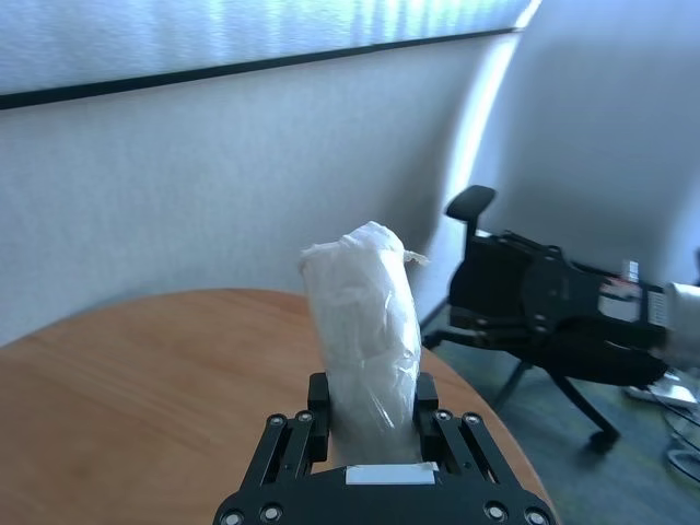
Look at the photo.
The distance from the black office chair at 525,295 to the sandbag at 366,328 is 8.6 inches.
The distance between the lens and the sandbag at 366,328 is 6.2 inches.
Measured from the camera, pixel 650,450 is 51.2 inches away.
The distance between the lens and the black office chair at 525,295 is 13.1 inches.
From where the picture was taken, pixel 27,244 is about 17.2 inches away.
